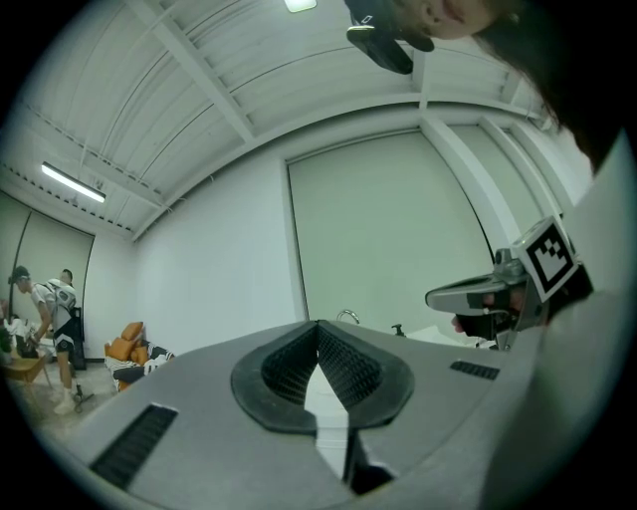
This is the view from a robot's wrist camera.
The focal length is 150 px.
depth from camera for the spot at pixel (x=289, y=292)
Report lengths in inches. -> 37.1 inches.
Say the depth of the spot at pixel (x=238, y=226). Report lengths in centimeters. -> 125.6 centimeters.
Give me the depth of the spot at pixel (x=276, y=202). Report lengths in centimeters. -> 119.3 centimeters.
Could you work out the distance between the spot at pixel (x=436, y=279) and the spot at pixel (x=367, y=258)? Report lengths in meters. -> 0.517 meters.
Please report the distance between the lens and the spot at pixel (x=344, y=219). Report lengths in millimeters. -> 1168 millimeters.
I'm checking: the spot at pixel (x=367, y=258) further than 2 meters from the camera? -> No.
